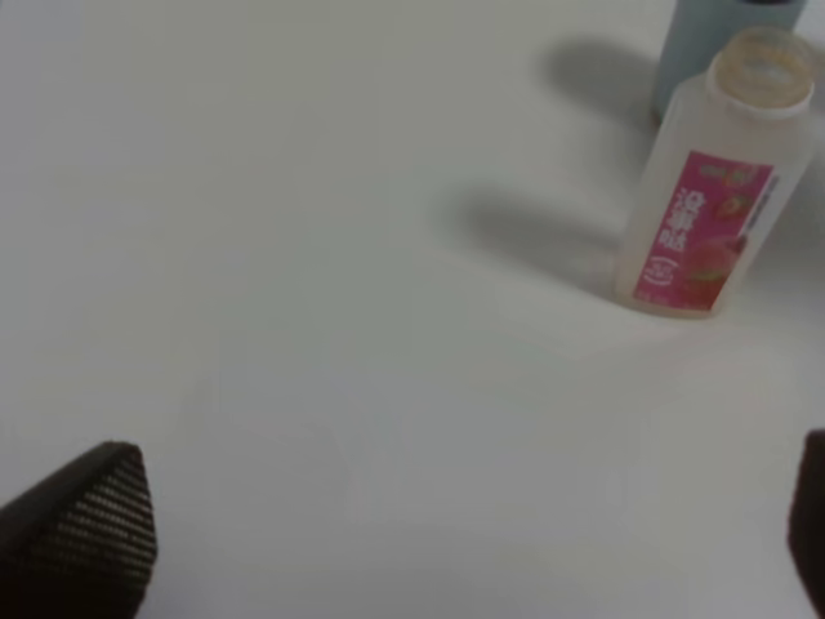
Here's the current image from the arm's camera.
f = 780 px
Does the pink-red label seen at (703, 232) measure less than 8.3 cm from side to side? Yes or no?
Yes
